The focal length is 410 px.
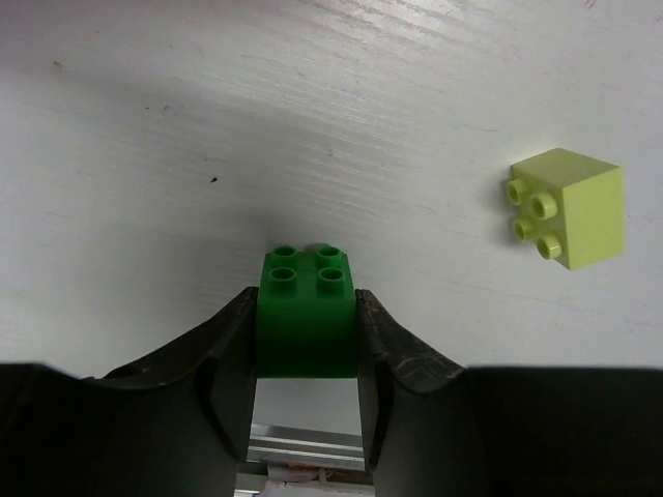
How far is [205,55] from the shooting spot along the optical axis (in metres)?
0.128

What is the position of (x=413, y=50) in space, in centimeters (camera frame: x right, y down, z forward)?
(3.0, -6.7, 13.3)

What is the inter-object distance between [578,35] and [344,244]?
108 mm

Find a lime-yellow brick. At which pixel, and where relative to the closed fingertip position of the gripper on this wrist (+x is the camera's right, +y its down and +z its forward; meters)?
[567, 206], offset (0.083, -0.031, -0.021)

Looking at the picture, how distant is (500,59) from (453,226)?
6.1 centimetres

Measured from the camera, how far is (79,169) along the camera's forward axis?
0.138m

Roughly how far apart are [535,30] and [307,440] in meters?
0.199

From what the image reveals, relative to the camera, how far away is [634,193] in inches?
6.42

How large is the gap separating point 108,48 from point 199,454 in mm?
120

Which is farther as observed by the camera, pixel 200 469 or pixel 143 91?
pixel 143 91

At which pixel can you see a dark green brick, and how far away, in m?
(307, 294), 0.132 m

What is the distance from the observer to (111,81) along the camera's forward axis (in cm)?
12.8

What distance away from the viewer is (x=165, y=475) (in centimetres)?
6.5

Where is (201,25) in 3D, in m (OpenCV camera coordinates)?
(-0.038, -0.070, 0.124)

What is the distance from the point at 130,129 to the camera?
0.135 m

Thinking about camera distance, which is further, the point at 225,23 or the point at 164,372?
the point at 225,23

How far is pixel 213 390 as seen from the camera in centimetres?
8.0

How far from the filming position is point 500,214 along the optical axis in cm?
16.1
